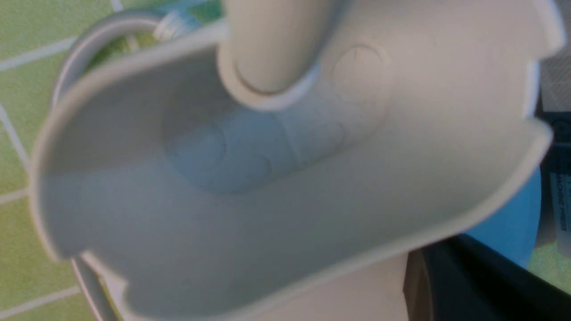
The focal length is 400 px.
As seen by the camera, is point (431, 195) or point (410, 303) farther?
point (410, 303)

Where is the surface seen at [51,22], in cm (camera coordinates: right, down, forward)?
(-7.5, -4.5, 12.8)

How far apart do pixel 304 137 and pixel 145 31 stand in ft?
0.195

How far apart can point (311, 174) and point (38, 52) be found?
0.316 ft

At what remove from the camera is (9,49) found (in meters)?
0.129

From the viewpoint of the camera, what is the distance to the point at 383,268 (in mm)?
126

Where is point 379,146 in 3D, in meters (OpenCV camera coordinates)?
(0.025, -0.005, 0.107)

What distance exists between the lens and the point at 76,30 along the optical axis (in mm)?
129

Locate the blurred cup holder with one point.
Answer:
(222,223)

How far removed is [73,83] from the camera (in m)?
0.130

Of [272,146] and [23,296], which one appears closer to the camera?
[272,146]

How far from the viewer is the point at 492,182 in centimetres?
6.6

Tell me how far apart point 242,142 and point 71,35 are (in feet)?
0.222

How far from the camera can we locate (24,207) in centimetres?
14.2

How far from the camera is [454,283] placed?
0.306 ft

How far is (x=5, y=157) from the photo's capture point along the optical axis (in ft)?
0.449

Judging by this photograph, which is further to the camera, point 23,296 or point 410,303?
point 23,296

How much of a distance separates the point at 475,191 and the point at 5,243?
15.4 cm
